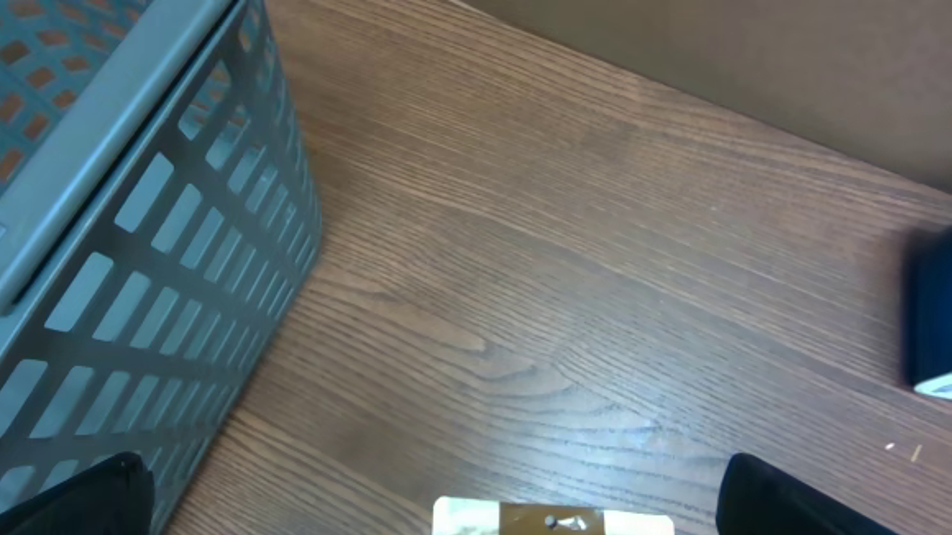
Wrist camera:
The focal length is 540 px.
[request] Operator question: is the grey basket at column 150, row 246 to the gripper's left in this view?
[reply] Yep
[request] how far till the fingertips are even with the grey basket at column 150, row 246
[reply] 99 mm
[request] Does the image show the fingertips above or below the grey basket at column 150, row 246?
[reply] Below
